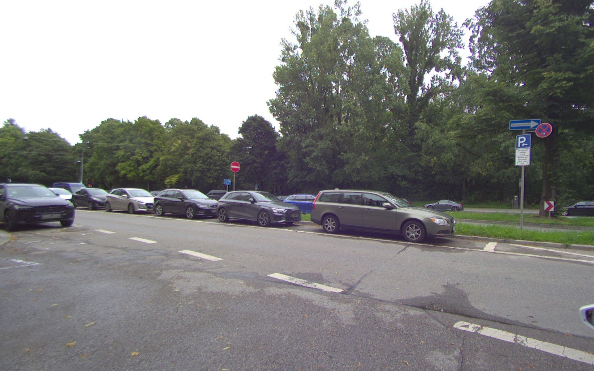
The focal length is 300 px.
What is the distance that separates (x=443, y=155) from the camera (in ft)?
123

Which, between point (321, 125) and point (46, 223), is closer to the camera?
point (46, 223)

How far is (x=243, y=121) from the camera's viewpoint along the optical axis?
54.7m

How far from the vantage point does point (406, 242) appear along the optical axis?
28.7 feet

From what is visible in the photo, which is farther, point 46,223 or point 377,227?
point 46,223

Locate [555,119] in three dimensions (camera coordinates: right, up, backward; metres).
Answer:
(13.71, 3.50, -16.29)

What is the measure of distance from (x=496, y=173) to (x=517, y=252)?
4132cm

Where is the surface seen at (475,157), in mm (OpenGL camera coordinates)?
(22390, 3668, -38607)

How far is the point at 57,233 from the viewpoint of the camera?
31.0 feet

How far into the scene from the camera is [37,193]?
37.8 ft

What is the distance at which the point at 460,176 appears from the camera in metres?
44.3

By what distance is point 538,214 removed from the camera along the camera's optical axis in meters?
17.0

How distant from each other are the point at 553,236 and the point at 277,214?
8826 millimetres

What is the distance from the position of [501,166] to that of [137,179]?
7155cm

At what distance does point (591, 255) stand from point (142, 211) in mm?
18944

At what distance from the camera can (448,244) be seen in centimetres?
836

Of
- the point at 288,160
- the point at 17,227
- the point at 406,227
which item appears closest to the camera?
the point at 406,227

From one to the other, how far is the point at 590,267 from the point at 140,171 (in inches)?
2796

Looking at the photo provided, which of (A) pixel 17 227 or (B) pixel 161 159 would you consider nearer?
(A) pixel 17 227

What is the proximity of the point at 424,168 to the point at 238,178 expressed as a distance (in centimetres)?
3279

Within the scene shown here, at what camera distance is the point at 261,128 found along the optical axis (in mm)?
53952

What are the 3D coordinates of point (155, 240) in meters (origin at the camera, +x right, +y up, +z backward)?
(-3.88, -1.38, -8.23)

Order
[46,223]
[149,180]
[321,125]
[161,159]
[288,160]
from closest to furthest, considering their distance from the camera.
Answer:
[46,223]
[321,125]
[288,160]
[161,159]
[149,180]
